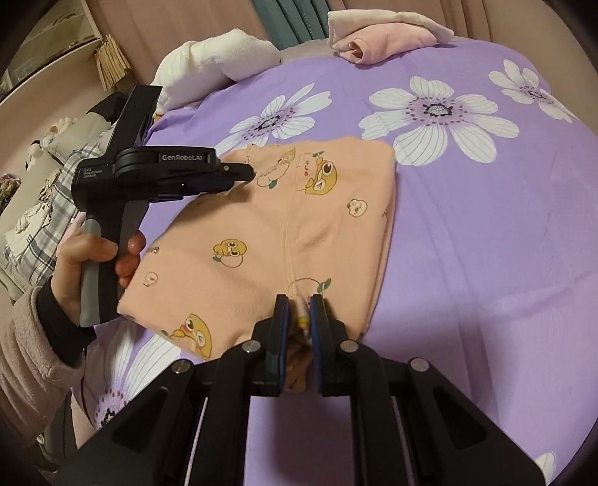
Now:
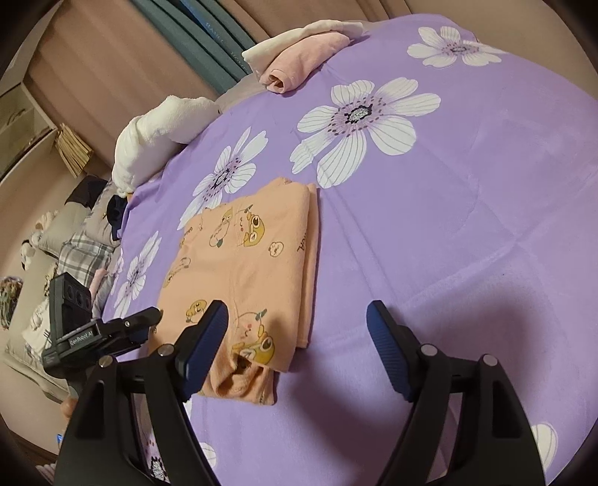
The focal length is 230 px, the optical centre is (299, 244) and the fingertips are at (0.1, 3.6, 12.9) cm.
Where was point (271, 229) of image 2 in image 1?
[348, 182]
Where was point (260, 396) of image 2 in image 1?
[291, 381]
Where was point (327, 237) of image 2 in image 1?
[403, 216]
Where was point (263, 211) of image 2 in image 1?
[337, 161]
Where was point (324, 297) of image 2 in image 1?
[397, 280]
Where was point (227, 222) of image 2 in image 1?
[285, 163]
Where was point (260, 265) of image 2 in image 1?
[330, 220]
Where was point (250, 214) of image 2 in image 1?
[321, 159]
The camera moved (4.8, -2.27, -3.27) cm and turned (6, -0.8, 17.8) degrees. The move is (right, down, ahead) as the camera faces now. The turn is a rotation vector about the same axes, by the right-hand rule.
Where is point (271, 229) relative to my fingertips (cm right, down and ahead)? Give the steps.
In image 1: (348, 182)
Lens distortion: small
Without the rotation = (348, 182) rotated by (-6, 0.8, -17.8) degrees = (333, 195)
Disparity in x = 333 − 271 = 62 px
Pixels from centre = 333 − 299 = 34 px
Depth = (focal length × move right − pixels from centre × move ahead) / disparity = (230 × 4.8 − 34 × (-3.27)) / 62 = (1104 − (-111.18)) / 62 = 1215.18 / 62 = 19.6 cm
Right of the camera = (x − centre x) × depth / focal length = (271 − 299) × 19.6 / 230 = -2.4 cm
Down from the camera = (y − centre y) × depth / focal length = (229 − 244) × 19.6 / 230 = -1.3 cm
From the fingertips = (right, down, depth) − fingertips = (-2.4, -1.3, 19.6) − (0.1, 3.6, 12.9) = (-2.5, -4.9, 6.7) cm
Is that point where the fingertips would close? no
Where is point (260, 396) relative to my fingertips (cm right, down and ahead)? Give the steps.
In image 1: (291, 381)
Lens distortion: too large to triangulate
Estimated depth ≈ 12.9 cm
Right of the camera ≈ -2.6 cm
Down from the camera ≈ 10.2 cm
From the fingertips = (right, down, depth) − fingertips = (-2.6, 10.2, 12.9) − (0.1, 3.6, 12.9) = (-2.7, 6.6, 0.0) cm
Is that point where the fingertips would close? no
